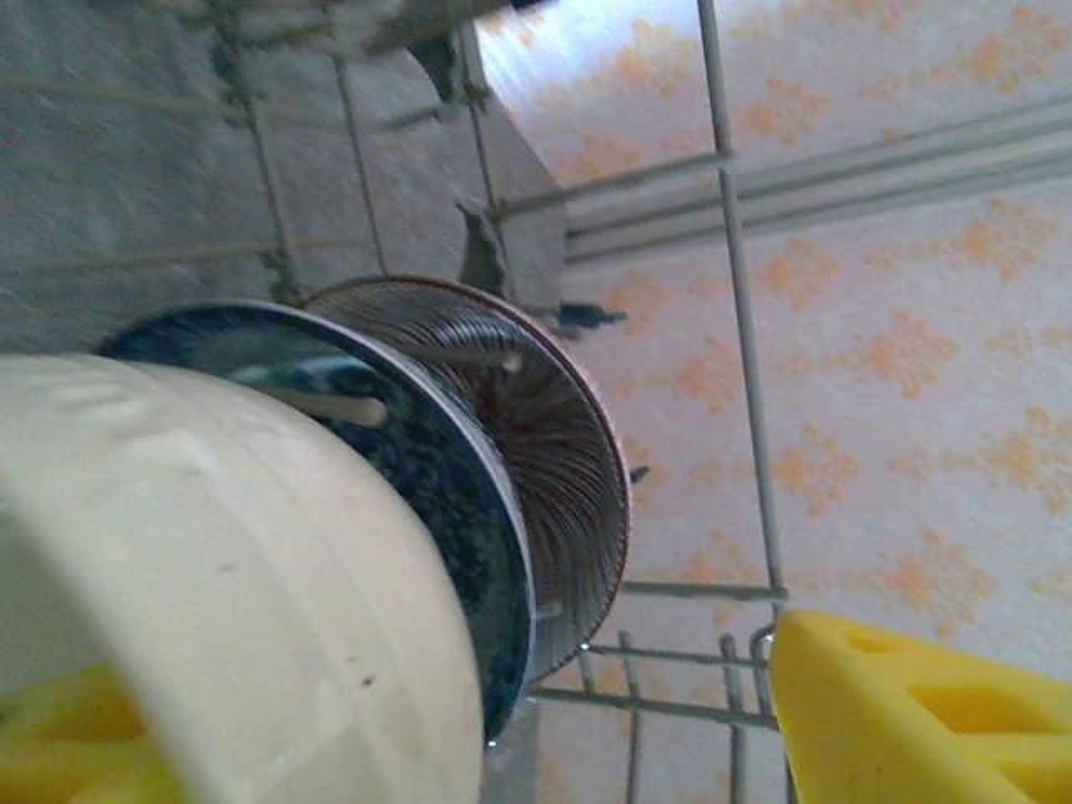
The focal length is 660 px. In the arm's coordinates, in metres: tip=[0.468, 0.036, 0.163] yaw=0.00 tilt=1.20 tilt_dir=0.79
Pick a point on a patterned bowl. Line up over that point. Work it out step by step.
Patterned bowl: at (541, 411)
Going straight down, the gripper lands at: (28, 614)
Gap right in the image: about 0.040 m
Gap up in the image: about 0.045 m
Image right, in the arm's axes = (cos(yaw), sin(yaw)) = (cos(0.00), sin(0.00)) = (1.000, 0.000)
Image up, in the arm's axes = (-sin(yaw), cos(yaw)) = (0.000, 1.000)
Move = gap right * image right + gap up * image up = 0.040 * (1.000, 0.000) + 0.045 * (0.000, 1.000) = (0.040, 0.045) m
Goal = tip + move = (0.468, 0.036) + (0.040, 0.045) = (0.508, 0.081) m
Distance to move = sqrt(0.040^2 + 0.045^2) = 0.060 m
Already lined up (within 0.02 m)? 0.060 >= 0.02, so no
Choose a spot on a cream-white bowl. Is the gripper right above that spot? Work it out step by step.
Cream-white bowl: at (258, 585)
Going straight down, the gripper lands at: (28, 614)
Gap right in the image: about -0.041 m (as if seen from straight overhead; perspective puts the point's pixel right of the landing spot)
Gap up in the image: about 0.008 m
Image right, in the arm's axes = (cos(yaw), sin(yaw)) = (cos(0.00), sin(0.00)) = (1.000, 0.000)
Image up, in the arm's axes = (-sin(yaw), cos(yaw)) = (0.000, 1.000)
Move = gap right * image right + gap up * image up = -0.041 * (1.000, 0.000) + 0.008 * (0.000, 1.000) = (-0.041, 0.008) m
Goal = tip + move = (0.468, 0.036) + (-0.041, 0.008) = (0.427, 0.044) m
Distance to move = sqrt((-0.041)^2 + 0.008^2) = 0.042 m
Lined up (within 0.02 m)? 0.042 >= 0.02, so no
